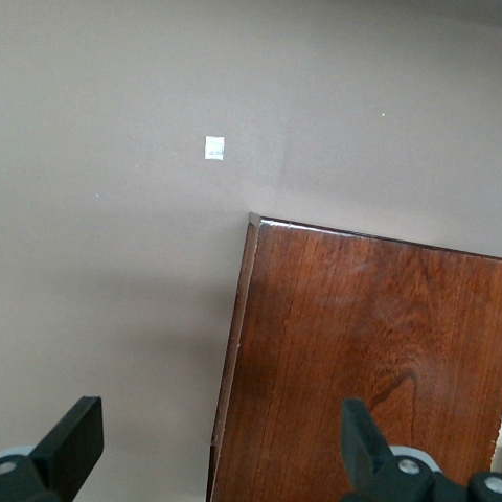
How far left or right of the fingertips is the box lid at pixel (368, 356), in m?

0.118 m right.

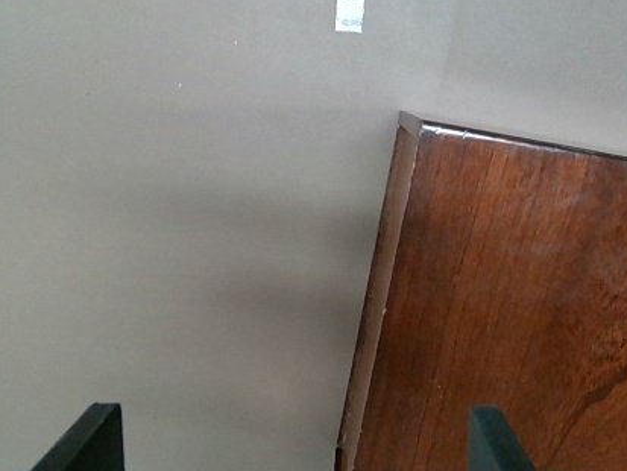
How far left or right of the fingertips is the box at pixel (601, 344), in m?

0.168 m right.

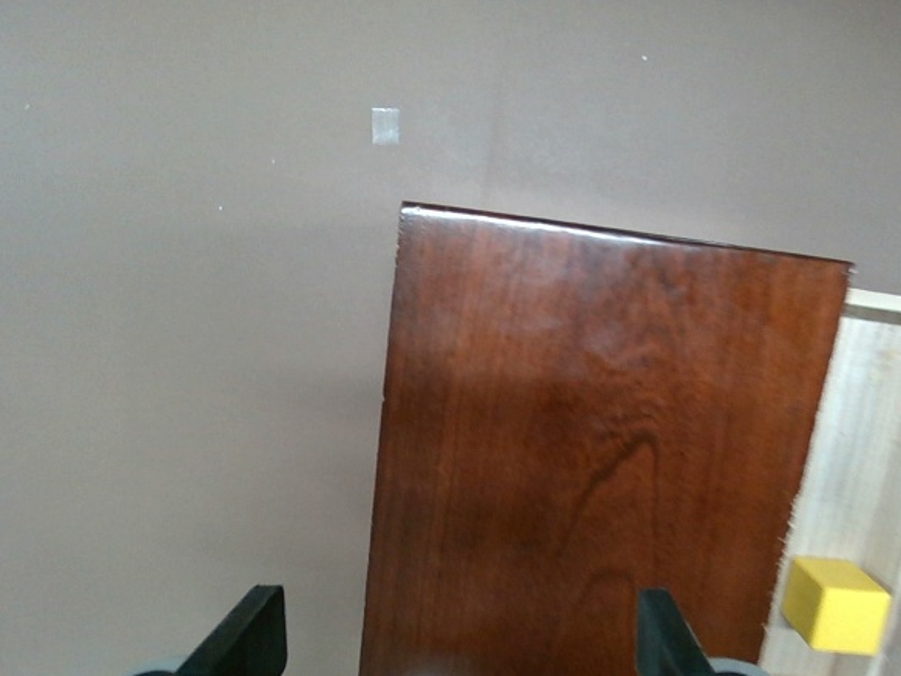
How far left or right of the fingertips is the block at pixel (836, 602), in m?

0.250 m right.

